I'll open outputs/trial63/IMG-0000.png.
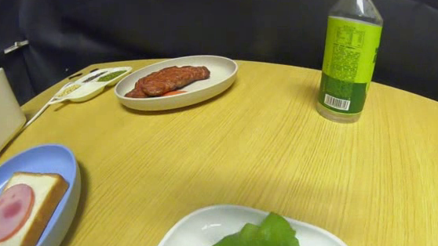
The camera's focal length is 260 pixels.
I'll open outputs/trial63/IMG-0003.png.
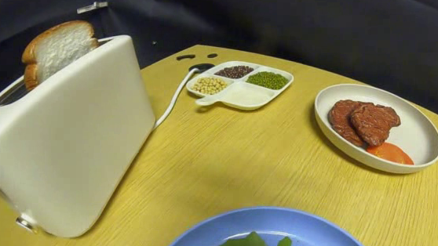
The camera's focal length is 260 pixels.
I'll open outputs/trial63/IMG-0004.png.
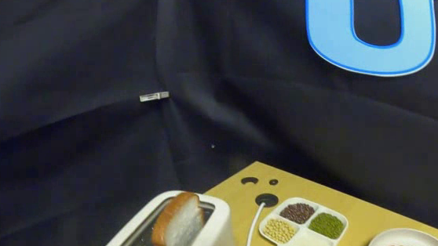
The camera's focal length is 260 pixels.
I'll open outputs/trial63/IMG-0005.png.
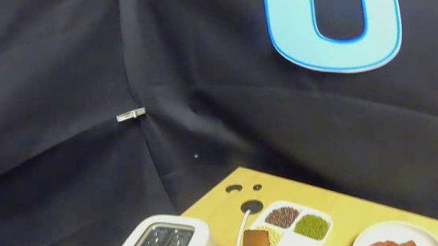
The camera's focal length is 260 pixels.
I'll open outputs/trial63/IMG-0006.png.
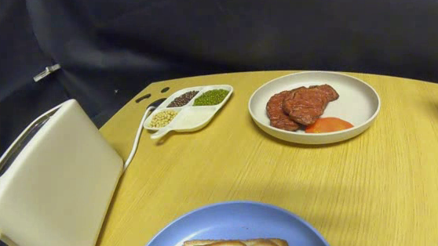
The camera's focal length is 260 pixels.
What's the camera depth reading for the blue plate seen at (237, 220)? 23.9 cm.
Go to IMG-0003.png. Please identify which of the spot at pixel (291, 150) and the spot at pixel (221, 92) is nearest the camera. The spot at pixel (291, 150).
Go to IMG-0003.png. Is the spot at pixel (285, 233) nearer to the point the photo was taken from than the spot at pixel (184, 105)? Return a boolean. True
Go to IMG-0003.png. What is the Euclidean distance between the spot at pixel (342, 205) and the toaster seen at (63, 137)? 28.6 cm.
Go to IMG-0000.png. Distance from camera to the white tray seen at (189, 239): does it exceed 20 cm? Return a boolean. False
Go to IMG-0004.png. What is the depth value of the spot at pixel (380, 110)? 50.7 cm.
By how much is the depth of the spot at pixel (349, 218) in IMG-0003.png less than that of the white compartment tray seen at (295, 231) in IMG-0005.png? 24.3 cm.
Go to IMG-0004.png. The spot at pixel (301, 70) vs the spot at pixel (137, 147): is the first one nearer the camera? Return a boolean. True
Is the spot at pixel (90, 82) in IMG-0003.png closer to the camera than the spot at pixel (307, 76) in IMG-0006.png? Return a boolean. True
